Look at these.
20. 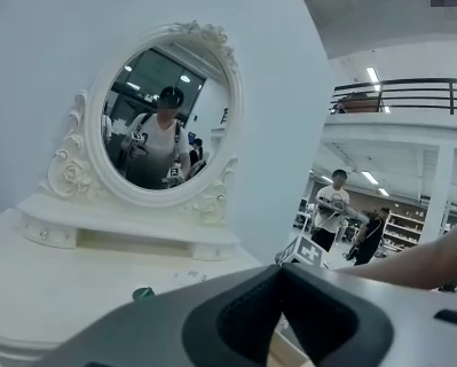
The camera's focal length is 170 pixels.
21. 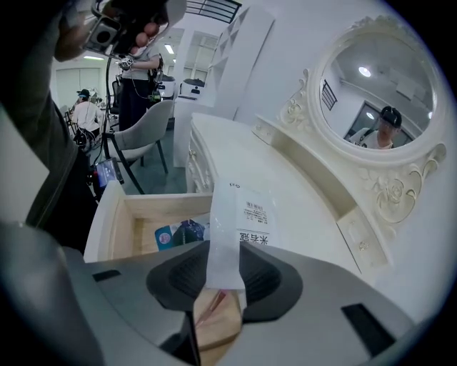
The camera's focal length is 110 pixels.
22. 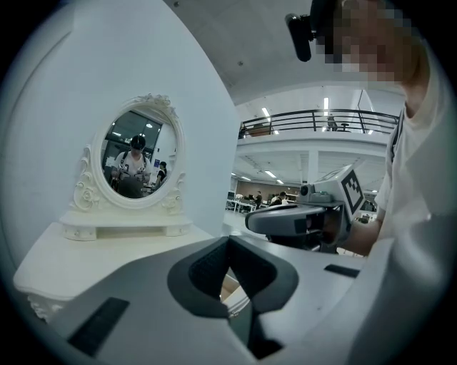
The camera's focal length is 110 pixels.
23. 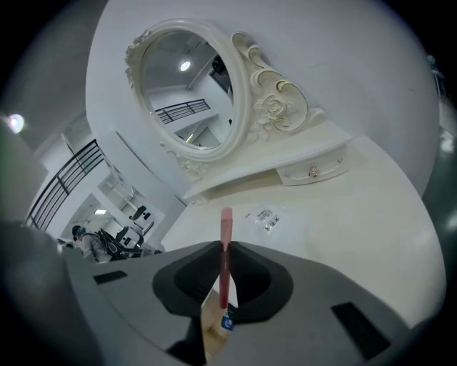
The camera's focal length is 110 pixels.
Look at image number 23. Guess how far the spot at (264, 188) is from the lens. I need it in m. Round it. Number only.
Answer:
0.3
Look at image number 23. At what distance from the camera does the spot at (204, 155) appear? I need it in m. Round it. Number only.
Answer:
0.5
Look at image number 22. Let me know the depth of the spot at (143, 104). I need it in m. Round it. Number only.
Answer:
0.5
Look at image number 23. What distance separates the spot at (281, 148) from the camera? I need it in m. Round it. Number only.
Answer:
0.3
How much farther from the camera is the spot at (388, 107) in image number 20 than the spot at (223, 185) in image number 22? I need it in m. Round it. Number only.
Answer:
0.9
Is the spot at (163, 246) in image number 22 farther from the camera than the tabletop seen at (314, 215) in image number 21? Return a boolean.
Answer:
true
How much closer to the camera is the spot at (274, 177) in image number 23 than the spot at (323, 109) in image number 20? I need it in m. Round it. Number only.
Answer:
0.7
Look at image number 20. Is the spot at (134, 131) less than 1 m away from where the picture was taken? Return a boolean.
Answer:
true
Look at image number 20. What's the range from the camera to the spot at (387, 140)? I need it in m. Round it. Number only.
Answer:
1.9
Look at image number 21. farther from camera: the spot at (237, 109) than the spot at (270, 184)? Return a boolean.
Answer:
true
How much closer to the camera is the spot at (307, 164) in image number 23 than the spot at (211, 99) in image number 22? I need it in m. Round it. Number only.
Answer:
0.6
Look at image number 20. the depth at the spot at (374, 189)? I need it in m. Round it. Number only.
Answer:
3.7
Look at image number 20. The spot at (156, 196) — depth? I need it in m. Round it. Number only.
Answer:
0.6
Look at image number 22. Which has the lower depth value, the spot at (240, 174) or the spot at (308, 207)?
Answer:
spot at (308, 207)
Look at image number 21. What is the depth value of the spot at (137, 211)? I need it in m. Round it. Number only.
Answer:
0.2
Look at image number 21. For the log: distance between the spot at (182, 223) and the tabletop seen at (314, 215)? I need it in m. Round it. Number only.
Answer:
0.3
